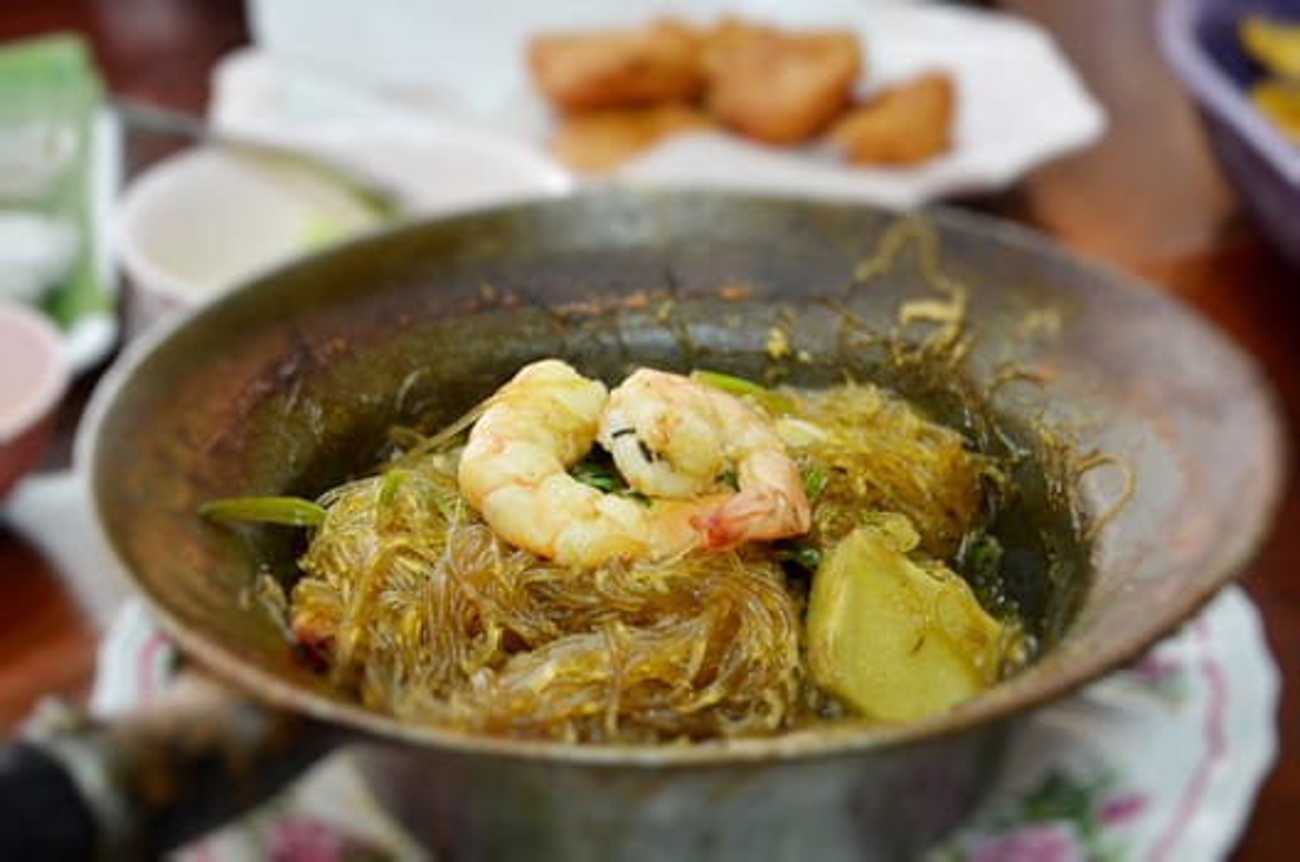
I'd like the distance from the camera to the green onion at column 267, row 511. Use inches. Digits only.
14.1

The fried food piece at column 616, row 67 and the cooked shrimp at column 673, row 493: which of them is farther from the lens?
fried food piece

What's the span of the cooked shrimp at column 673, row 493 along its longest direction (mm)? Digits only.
52

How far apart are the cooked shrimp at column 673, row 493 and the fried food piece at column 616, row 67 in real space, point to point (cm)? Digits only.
34.7

